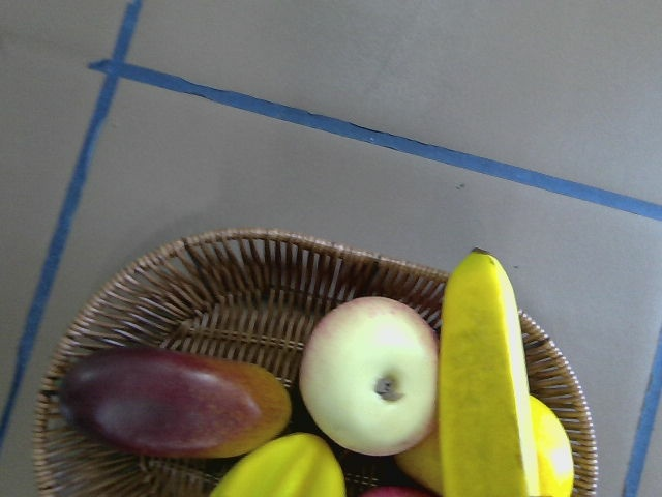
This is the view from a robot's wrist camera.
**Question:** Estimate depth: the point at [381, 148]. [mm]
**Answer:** Approx. 318 millimetres

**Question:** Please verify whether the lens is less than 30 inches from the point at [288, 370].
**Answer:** Yes

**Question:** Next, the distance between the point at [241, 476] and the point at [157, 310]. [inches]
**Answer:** Approx. 4.2 inches

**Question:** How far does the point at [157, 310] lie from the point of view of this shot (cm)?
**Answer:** Approx. 28.6 centimetres

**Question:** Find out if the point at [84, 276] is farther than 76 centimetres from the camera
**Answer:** No

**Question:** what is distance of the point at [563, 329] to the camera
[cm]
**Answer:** Approx. 31.7 centimetres

